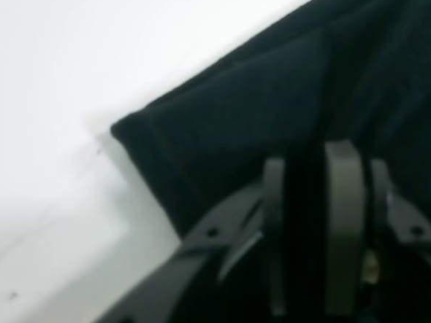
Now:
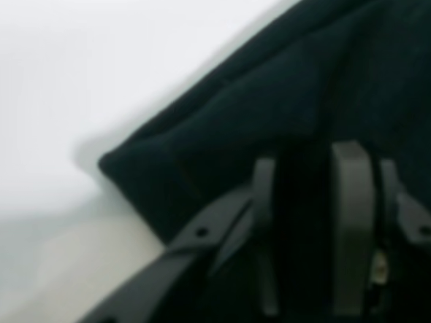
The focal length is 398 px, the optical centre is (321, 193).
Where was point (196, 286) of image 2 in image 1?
on the gripper
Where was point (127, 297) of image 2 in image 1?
on the gripper
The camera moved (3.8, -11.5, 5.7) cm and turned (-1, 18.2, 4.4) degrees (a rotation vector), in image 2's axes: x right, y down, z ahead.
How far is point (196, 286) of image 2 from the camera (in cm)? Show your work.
Same point in image 1: it moves with the camera, so can't triangulate
Depth by eye: about 7.4 cm
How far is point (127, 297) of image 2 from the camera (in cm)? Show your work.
Same point in image 1: it moves with the camera, so can't triangulate
Depth by eye: about 6.6 cm
